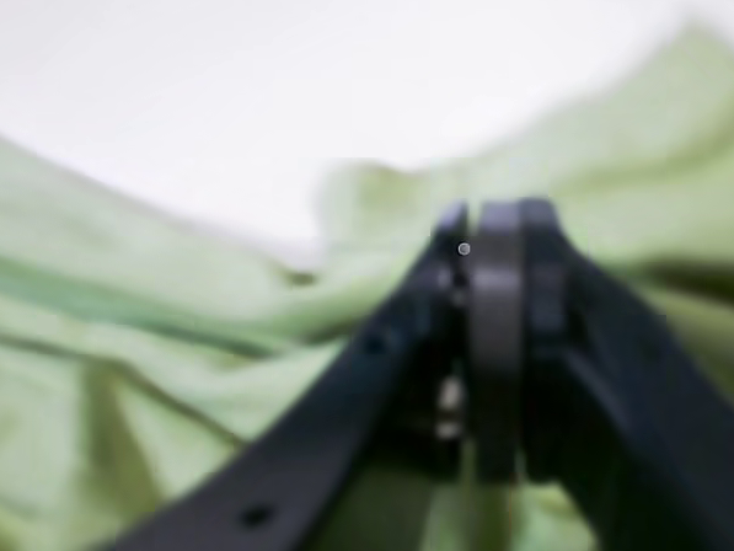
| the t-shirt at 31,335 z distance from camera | 27 cm |
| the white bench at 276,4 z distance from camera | 25 cm |
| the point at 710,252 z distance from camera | 16 cm |
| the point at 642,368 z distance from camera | 7 cm |
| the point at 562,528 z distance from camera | 15 cm |
